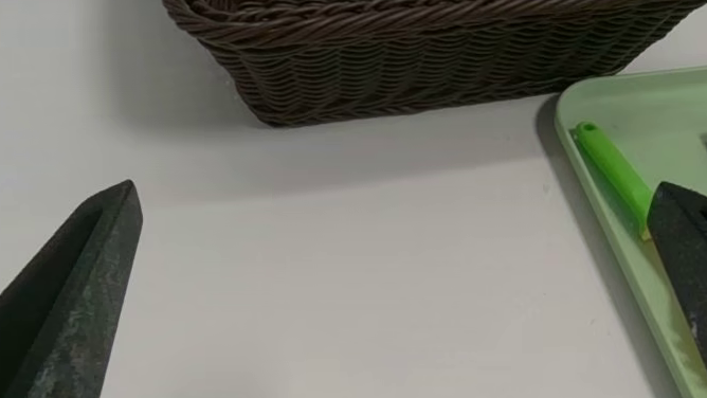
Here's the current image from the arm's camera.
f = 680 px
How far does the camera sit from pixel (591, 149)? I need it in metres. 0.375
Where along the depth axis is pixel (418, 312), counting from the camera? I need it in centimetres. 32.7
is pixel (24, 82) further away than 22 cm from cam yes
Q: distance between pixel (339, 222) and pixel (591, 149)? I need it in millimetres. 143
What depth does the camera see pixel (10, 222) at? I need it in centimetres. 35.7
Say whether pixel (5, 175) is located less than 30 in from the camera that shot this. yes
